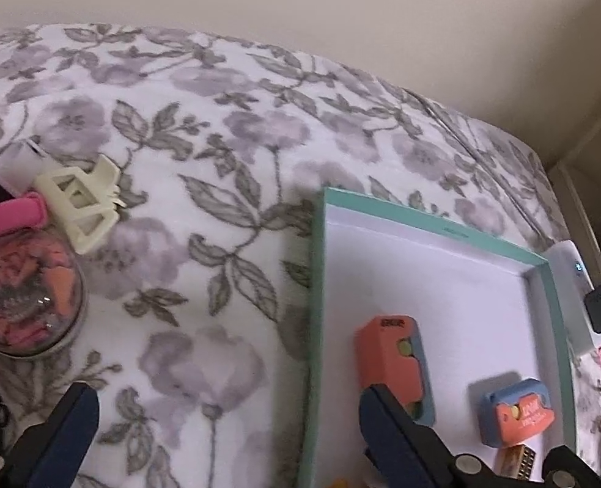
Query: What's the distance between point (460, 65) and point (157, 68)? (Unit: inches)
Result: 13.9 in
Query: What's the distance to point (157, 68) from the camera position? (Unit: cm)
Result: 30.2 cm
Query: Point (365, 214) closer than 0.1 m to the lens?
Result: no
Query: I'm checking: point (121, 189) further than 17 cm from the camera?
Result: yes
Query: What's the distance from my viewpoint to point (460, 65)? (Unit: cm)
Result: 40.7 cm
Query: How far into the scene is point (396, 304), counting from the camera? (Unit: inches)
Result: 9.4 in
